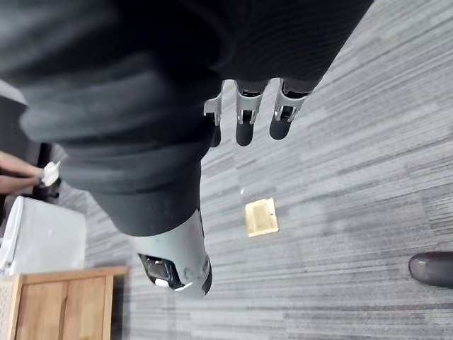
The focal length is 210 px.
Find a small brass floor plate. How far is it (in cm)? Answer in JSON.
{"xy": [261, 217], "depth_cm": 72.4}
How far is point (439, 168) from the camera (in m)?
0.476
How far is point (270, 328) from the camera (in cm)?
64.9
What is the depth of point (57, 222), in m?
1.390
